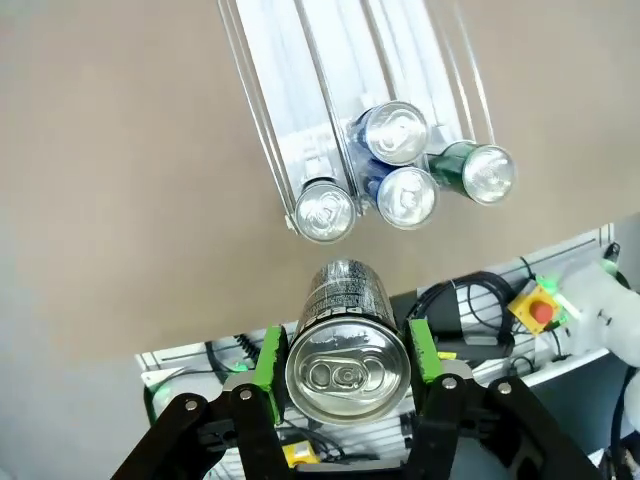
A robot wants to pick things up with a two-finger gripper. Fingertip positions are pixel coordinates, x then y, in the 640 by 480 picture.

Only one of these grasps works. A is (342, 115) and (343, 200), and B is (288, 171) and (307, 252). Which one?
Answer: B

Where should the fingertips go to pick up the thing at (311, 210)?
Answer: [[325, 165], [330, 246]]

